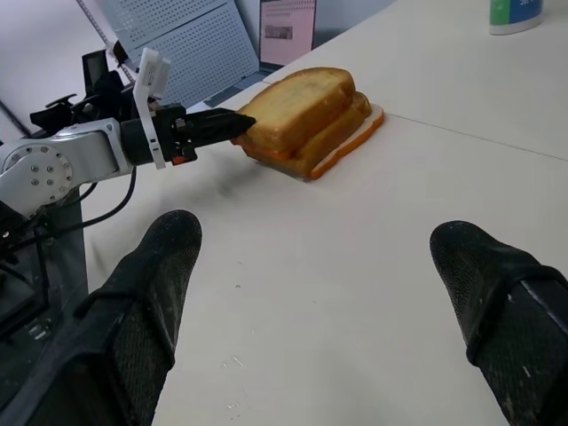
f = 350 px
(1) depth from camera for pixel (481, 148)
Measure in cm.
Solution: 31.6 cm
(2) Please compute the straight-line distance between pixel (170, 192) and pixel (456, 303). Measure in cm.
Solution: 42.7 cm
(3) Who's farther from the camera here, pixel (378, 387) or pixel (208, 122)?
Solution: pixel (208, 122)
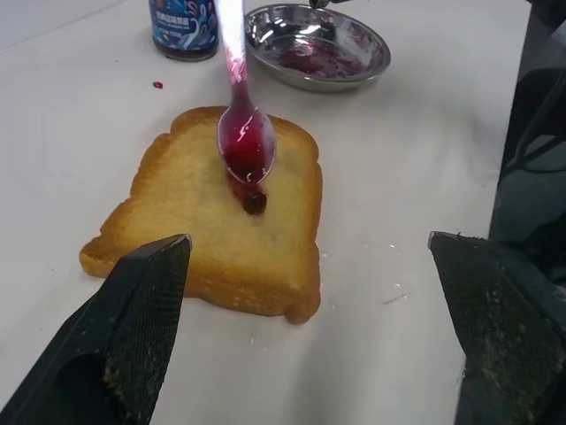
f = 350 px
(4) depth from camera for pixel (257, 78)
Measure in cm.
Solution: 30.5 cm
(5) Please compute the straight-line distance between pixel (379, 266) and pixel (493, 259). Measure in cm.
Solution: 13.3 cm
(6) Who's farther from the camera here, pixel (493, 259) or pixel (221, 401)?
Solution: pixel (221, 401)
